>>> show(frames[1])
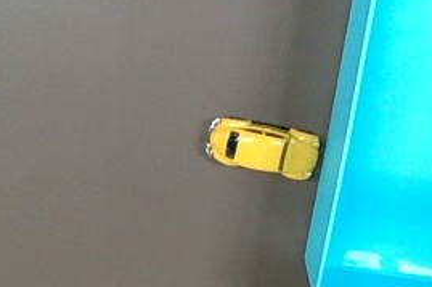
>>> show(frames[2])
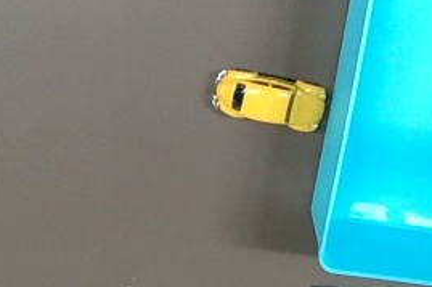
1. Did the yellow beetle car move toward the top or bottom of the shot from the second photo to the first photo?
Bottom
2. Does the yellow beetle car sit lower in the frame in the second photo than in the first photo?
No
